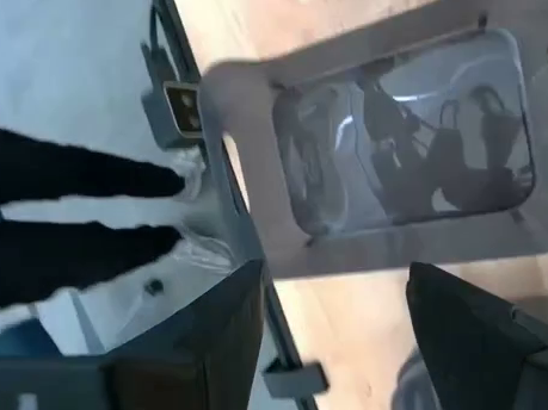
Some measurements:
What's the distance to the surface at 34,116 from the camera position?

177.1 cm

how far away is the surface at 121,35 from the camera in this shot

148.6 cm

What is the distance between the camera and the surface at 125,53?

148.7 cm

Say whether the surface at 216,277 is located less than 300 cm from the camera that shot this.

Yes

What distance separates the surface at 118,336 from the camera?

151.7 cm

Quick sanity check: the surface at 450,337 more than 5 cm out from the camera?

Yes

